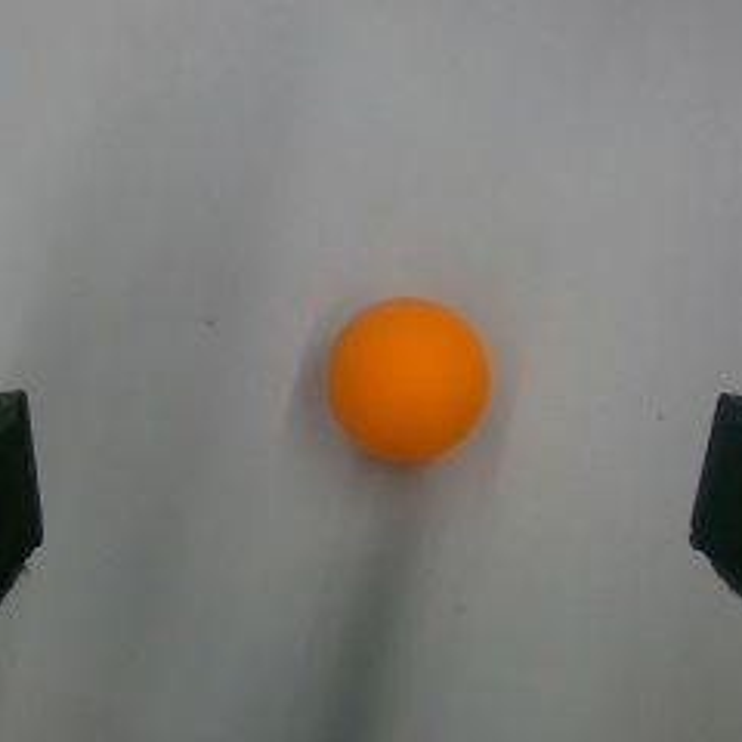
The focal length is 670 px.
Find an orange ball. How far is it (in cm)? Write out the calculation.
Pixel: (409, 378)
Edges: (349, 321), (463, 435)
Apparent span = sqrt((463 - 349)^2 + (435 - 321)^2) = 161 px
Physical span: about 3.8 cm
Distance = focal length * physical span / apparent span = 670 * 3.8 / 161 = 15.8 cm
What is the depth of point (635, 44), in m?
0.197
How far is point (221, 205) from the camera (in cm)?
20.6
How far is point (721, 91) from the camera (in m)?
0.191
